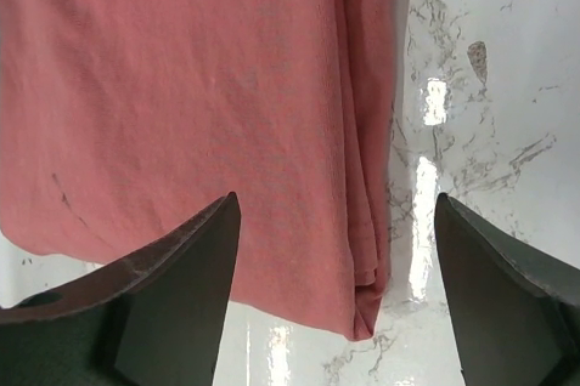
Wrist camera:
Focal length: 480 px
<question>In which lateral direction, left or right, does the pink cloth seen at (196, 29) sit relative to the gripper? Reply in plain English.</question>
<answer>The pink cloth seen at (196, 29) lies to the gripper's left.</answer>
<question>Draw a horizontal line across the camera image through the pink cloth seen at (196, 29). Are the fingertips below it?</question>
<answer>Yes.</answer>
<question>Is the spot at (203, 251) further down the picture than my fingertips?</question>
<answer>Yes.</answer>
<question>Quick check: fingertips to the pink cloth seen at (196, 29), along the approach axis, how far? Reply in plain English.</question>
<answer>The axial distance from the jaws to the pink cloth seen at (196, 29) is 9.5 centimeters.</answer>
